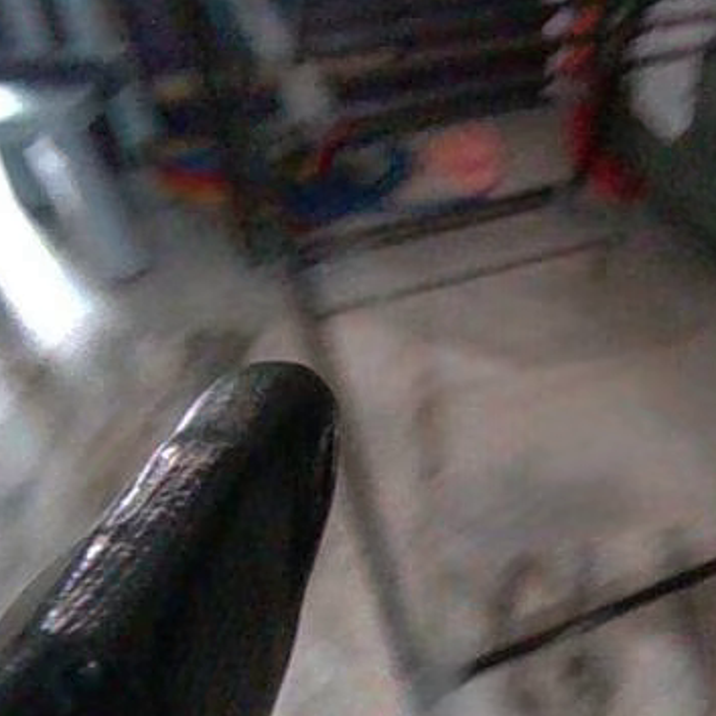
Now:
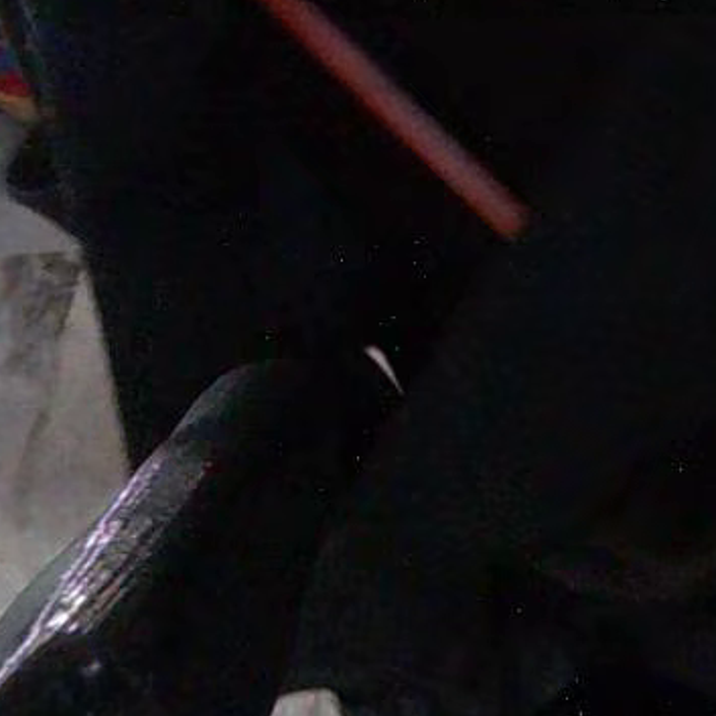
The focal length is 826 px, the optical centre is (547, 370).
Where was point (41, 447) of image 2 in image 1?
hidden
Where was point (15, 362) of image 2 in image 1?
hidden
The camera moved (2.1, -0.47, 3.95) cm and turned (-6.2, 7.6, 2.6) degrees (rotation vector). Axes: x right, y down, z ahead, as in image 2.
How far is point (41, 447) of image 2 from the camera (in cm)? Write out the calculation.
In image 1: hidden, so can't triangulate
Estimated depth ≈ 81.7 cm
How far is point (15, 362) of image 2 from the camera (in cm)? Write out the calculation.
In image 1: hidden, so can't triangulate
Estimated depth ≈ 87.1 cm
